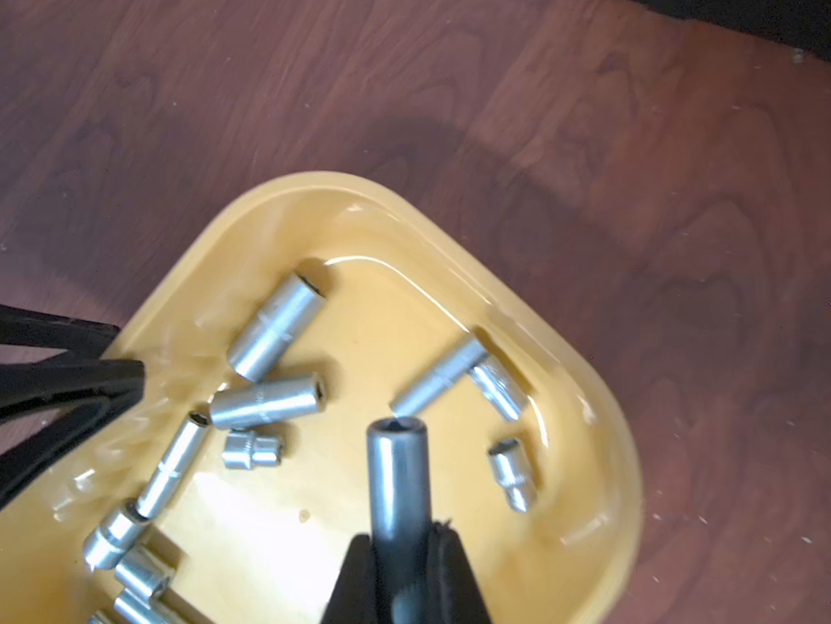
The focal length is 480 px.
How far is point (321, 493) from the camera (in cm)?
21.0
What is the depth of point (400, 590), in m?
0.085
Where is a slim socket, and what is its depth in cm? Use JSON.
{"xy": [186, 443], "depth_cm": 21.3}
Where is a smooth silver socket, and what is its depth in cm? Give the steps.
Position in the image: (296, 302)
Edges: (237, 372), (311, 284)
Apparent span = √((311 - 237)² + (372 - 284)²) = 115 px
Actual span ≈ 4.7 cm
Distance = focal length × actual span / apparent span = 480 × 4.7 / 115 = 19.6 cm
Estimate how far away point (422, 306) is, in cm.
21.2
